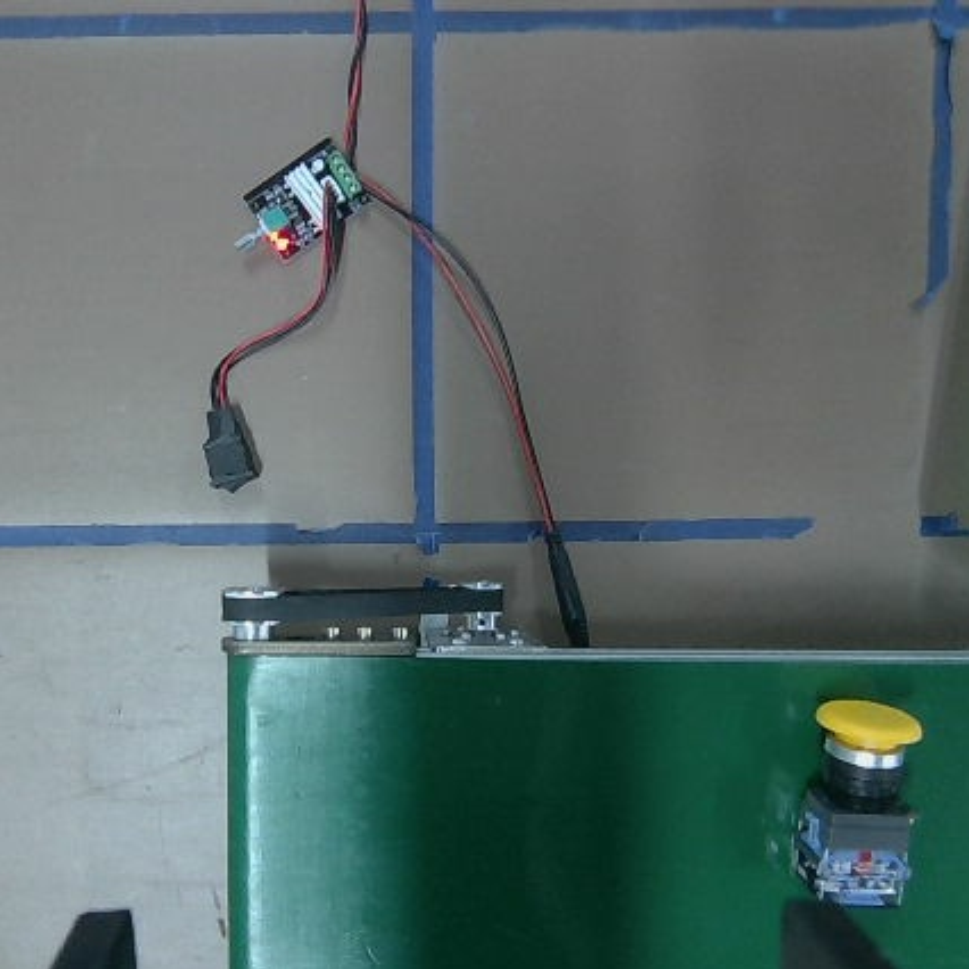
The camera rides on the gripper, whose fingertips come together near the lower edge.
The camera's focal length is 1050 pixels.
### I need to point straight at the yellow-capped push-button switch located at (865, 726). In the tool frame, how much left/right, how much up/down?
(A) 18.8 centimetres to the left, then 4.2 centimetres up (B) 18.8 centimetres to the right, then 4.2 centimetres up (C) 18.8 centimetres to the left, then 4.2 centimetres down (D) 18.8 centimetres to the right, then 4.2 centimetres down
D

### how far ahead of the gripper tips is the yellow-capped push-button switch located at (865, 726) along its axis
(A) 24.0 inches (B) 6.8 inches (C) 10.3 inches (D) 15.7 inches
C

